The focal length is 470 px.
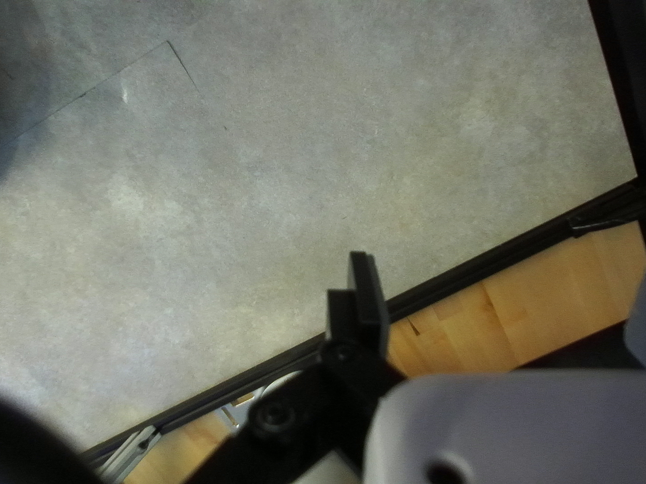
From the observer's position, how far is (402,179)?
0.426m

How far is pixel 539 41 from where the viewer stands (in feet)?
1.292

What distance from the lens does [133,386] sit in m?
0.485

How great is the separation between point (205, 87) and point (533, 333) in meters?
0.408

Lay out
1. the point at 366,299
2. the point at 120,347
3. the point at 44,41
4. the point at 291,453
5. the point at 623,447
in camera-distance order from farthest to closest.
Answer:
the point at 120,347 → the point at 44,41 → the point at 366,299 → the point at 291,453 → the point at 623,447

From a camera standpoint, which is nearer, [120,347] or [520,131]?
[520,131]

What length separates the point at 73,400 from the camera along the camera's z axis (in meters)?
0.485

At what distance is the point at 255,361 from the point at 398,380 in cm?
41.1

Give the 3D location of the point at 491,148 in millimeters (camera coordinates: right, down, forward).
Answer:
(146, -82, 424)

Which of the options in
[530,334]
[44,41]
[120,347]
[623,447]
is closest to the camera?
[623,447]

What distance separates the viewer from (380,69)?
1.274ft

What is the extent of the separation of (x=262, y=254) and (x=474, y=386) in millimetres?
373

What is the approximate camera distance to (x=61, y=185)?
15.63 inches

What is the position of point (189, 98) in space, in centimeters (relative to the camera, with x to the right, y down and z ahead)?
(-10.9, -11.7, 38.1)

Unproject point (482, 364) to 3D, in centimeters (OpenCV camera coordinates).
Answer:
(17.1, 13.1, 52.4)

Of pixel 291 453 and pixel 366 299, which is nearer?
pixel 291 453

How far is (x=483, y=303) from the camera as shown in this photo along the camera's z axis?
1.620 feet

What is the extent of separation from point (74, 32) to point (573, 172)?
436mm

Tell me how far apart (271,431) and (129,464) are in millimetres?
475

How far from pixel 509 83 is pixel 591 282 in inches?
8.80

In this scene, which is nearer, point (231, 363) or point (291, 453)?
point (291, 453)

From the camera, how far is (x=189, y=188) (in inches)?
16.12

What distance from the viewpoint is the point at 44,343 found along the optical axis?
17.90 inches
